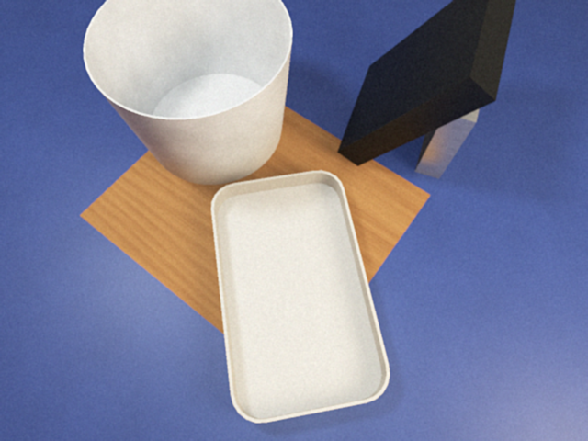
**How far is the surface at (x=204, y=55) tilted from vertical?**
approx. 6°

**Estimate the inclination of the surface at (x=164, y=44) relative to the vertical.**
approx. 6°

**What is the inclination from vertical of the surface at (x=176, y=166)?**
approx. 6°

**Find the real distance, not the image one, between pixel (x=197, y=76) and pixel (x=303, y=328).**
approx. 371 mm

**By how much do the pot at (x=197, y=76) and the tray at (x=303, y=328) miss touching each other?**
approx. 16 mm

